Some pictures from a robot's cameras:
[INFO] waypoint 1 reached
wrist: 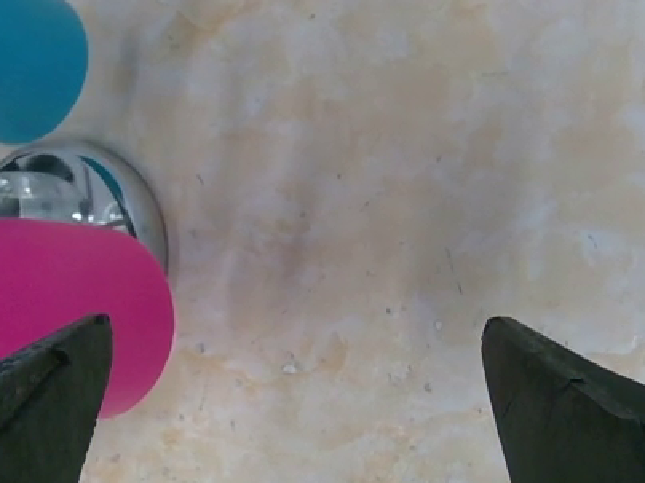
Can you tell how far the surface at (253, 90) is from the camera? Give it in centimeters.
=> 35.3
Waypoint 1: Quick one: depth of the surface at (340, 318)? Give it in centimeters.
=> 33.1
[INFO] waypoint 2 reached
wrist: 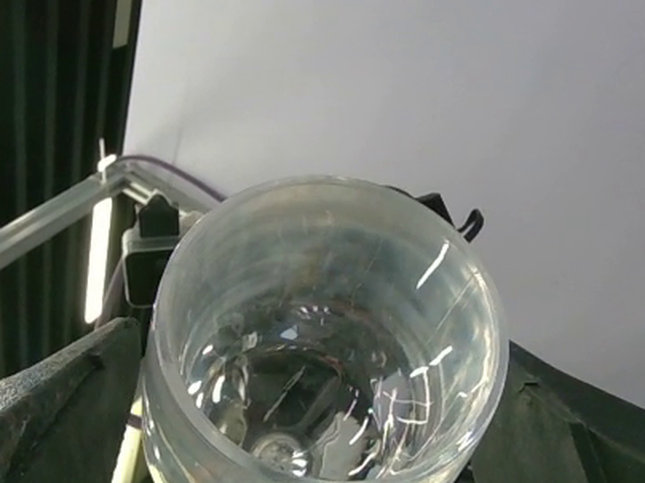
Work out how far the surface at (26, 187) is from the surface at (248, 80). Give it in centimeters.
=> 208.4
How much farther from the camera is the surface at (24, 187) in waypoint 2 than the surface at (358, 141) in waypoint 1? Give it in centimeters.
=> 217.5
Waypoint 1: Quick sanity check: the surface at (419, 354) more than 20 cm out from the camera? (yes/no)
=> Yes
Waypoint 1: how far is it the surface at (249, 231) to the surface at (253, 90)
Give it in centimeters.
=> 8.0
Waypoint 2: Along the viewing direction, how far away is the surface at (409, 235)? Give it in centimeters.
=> 13.1
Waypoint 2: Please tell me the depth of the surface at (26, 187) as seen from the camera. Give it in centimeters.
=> 250.7
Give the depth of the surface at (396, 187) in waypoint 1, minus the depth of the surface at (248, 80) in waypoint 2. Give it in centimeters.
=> -42.1
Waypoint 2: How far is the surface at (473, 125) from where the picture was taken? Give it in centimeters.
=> 65.5
